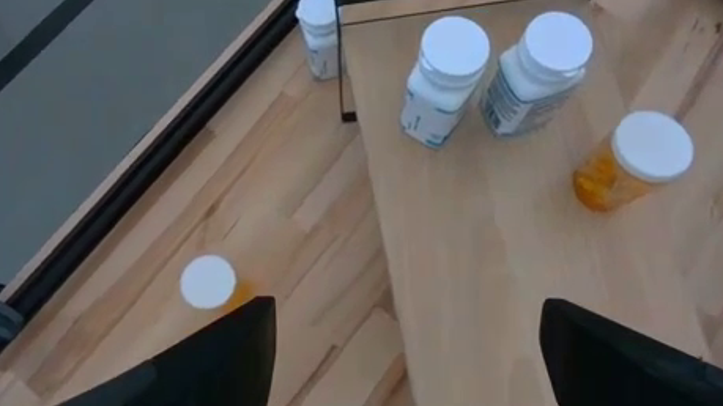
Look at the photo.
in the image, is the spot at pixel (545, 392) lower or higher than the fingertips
The spot at pixel (545, 392) is lower in the image.

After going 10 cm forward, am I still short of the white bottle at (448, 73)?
yes

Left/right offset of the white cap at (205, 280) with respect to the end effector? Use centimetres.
14.7 cm to the left, approximately.

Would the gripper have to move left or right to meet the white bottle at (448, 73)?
Looks like right.

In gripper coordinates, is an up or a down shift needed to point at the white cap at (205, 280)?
You'd move down.

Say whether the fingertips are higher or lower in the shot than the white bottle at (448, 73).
In the shot, the fingertips appear lower than the white bottle at (448, 73).

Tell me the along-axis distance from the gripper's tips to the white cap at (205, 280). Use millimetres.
Still 282 mm.

